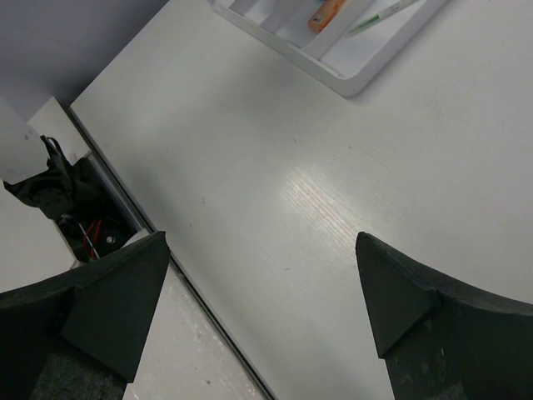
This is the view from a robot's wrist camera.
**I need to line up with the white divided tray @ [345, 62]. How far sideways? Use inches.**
Right by 4.2 inches

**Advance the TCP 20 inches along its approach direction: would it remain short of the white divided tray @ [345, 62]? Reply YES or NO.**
NO

